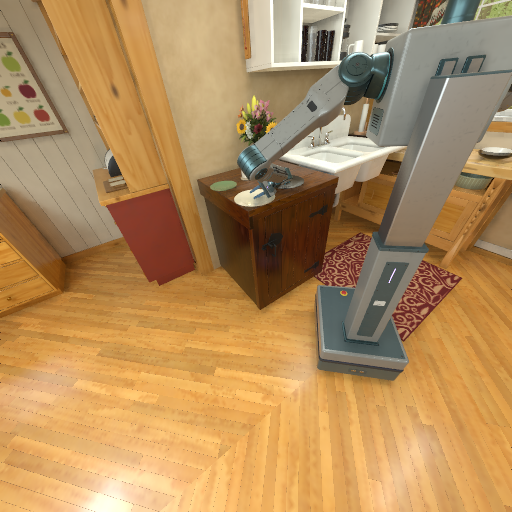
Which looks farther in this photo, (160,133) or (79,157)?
(79,157)

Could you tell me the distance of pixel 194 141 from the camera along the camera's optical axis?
146.4cm

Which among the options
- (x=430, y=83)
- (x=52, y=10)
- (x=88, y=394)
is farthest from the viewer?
(x=88, y=394)

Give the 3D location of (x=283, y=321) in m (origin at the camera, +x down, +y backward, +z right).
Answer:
(0.507, -1.610, 0.213)

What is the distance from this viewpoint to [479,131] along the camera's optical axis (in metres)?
0.54

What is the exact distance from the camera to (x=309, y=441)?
105.9cm

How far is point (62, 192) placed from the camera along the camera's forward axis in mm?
2107

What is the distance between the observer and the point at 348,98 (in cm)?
69.3

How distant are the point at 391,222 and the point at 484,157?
1577mm

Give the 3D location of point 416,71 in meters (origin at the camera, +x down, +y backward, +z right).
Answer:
(-0.499, -0.562, 0.434)

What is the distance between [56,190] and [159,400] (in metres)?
2.23

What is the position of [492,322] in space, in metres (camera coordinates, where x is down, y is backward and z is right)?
(0.473, -1.479, 1.682)

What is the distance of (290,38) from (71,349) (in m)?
2.63

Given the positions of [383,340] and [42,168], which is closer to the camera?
[383,340]

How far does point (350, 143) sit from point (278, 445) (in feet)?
8.12

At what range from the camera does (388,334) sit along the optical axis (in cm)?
119.7

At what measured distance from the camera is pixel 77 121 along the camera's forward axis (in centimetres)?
193.1

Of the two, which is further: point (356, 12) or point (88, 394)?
point (356, 12)

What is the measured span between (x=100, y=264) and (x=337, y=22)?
9.854ft

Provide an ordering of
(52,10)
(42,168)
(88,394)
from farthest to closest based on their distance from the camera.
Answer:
(42,168)
(88,394)
(52,10)

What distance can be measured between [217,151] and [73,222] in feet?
6.19

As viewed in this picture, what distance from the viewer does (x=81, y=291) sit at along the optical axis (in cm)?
203.8

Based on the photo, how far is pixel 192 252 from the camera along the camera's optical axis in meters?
2.06
